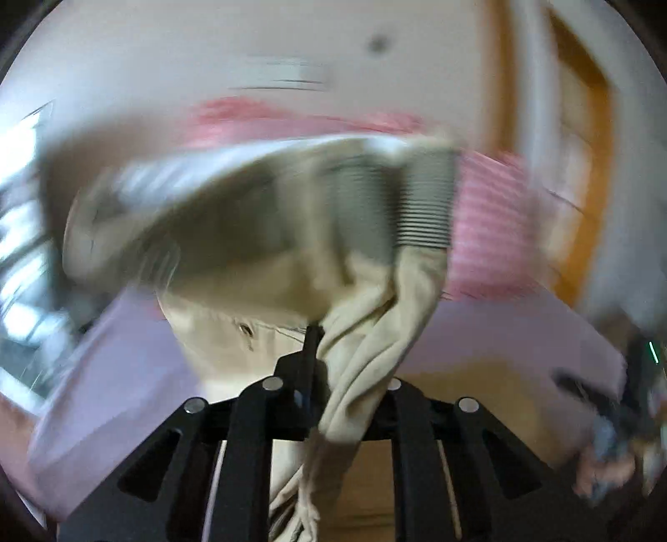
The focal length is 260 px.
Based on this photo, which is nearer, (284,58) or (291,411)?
(291,411)

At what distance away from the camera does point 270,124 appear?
18.20 inches

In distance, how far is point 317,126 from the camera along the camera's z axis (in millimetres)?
477

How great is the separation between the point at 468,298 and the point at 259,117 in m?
0.627

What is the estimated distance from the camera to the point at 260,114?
477 millimetres

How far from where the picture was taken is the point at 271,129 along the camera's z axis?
1.514 feet

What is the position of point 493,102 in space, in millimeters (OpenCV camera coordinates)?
(495, -528, 538)

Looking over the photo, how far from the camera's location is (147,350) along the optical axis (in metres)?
0.304

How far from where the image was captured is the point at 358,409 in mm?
69

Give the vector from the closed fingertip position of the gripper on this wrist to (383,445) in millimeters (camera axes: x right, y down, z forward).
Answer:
(56, 153, 99)

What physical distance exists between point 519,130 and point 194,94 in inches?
38.36

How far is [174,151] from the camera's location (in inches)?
19.20

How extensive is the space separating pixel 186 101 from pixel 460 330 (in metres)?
0.787

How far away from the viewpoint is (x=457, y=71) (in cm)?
48.8

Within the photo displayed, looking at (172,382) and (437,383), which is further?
(437,383)

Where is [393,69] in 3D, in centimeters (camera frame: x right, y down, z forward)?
(15.3, -51.6, 48.1)

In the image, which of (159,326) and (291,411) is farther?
(159,326)

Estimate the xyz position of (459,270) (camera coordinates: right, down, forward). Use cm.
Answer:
(28.8, -0.7, 53.3)

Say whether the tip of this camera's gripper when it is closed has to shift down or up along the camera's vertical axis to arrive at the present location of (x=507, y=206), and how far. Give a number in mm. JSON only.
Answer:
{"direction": "up", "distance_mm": 206}

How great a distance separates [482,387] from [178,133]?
0.802 m

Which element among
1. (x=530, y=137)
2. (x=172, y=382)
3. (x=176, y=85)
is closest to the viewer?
(x=172, y=382)

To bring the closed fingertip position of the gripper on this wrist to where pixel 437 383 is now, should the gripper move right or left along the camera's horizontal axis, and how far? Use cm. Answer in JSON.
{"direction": "right", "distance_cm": 14.6}

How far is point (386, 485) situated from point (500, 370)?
270 millimetres

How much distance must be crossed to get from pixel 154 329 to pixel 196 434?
0.401m

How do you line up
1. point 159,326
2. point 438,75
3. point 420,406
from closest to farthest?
point 420,406, point 159,326, point 438,75

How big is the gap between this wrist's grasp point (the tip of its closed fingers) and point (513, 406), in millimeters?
332

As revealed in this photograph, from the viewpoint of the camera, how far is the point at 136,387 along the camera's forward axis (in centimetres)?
23.8
